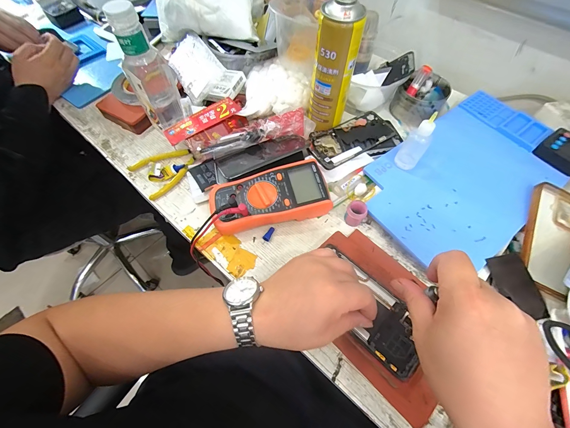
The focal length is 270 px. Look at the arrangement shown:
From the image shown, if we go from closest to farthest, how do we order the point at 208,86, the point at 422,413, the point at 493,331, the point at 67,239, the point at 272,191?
1. the point at 493,331
2. the point at 422,413
3. the point at 272,191
4. the point at 208,86
5. the point at 67,239

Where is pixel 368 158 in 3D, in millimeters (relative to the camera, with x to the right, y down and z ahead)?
(148, -99, 474)

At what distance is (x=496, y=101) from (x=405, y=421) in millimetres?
579

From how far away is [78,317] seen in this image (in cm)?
29.0

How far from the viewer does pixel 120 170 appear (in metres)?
0.484

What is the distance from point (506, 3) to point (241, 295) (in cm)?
73.0

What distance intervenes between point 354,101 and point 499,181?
28.4 cm

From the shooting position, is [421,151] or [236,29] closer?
[421,151]

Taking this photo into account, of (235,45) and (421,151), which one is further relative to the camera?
(235,45)

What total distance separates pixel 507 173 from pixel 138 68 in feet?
2.034

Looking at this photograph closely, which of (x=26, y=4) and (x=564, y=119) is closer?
(x=564, y=119)

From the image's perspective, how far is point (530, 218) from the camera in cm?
39.8

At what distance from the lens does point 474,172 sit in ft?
1.450

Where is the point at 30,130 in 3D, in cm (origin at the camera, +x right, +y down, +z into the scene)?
(-51.8, -17.0, 54.3)

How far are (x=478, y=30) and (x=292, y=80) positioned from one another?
44.5cm

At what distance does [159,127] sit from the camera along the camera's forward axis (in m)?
0.506

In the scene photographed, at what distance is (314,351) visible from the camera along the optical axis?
335 mm

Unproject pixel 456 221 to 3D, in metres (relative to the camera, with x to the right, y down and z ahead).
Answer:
(0.259, 0.011, 0.403)

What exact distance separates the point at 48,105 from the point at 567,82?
3.506 feet

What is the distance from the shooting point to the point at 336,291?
24.9cm

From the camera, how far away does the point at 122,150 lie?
0.510 metres

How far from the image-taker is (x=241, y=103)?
547 mm

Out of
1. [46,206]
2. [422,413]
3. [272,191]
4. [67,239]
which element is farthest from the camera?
[67,239]
